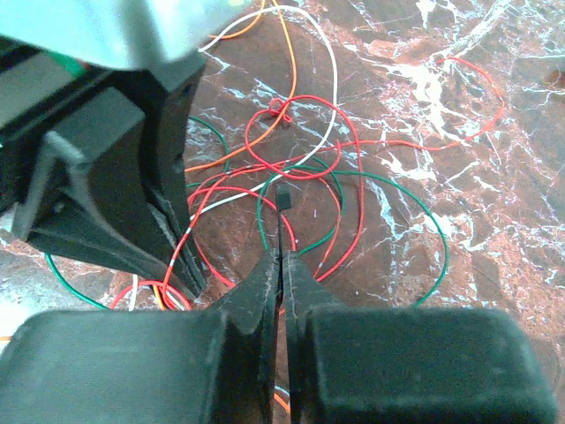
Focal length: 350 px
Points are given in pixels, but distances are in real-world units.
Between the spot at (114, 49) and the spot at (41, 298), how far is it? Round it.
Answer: Around 7 inches.
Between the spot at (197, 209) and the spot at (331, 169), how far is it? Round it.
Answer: Around 4 inches.
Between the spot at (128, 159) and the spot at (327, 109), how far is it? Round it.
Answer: Around 8 inches.
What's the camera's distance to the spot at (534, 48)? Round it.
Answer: 13 inches, roughly.
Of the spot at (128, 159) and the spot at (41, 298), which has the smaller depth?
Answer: The spot at (128, 159) is closer.
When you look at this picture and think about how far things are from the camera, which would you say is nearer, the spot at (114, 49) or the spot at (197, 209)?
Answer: The spot at (114, 49), I think.
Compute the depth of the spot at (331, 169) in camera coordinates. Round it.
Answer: 9 inches from the camera.
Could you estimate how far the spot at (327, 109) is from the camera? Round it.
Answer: Close to 10 inches.
